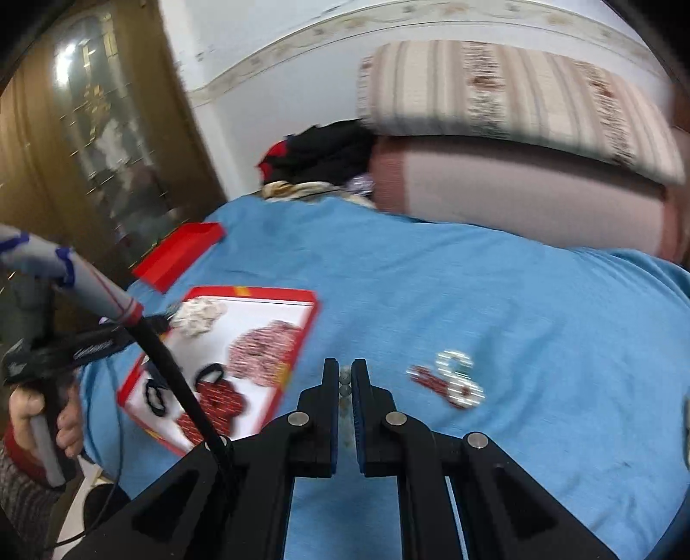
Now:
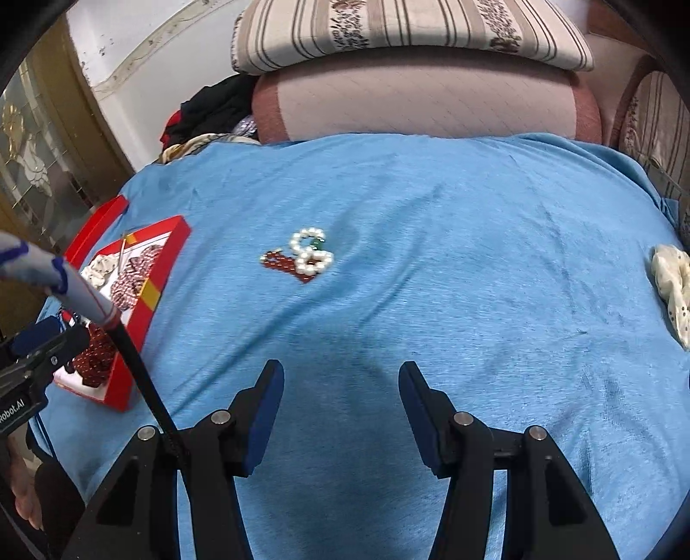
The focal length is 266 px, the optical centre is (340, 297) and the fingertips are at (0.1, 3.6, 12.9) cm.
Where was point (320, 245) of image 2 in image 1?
[468, 373]
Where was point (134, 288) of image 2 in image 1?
[265, 368]
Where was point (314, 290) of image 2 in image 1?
[469, 424]
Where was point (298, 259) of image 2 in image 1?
[450, 386]
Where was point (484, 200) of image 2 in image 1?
[587, 342]
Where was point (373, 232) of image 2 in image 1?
[511, 372]
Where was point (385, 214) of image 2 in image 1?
[520, 352]
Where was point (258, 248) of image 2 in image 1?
[406, 359]
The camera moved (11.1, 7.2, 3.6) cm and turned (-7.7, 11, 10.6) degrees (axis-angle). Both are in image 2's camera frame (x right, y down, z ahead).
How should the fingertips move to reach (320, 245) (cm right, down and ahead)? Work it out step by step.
In image 1: (468, 373)
Lens distortion: too large to triangulate
Depth ≈ 24.4 cm
Right of the camera = (x - centre x) * depth / focal length = (320 - 340) * 24.4 / 266 = -1.8 cm
Down from the camera = (y - centre y) * depth / focal length = (245 - 297) * 24.4 / 266 = -4.8 cm
From the fingertips = (right, down, depth) - fingertips = (-1.8, -4.8, 24.4) - (0.1, 3.6, 12.9) = (-1.9, -8.4, 11.5) cm
Between the fingers? no
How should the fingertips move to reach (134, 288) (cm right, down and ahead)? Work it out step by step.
In image 1: (265, 368)
Lens distortion: too large to triangulate
Depth ≈ 23.7 cm
Right of the camera ≈ -23.6 cm
Down from the camera ≈ -1.0 cm
From the fingertips = (right, down, depth) - fingertips = (-23.6, -1.0, 23.7) - (0.1, 3.6, 12.9) = (-23.7, -4.6, 10.8) cm
Between the fingers? no
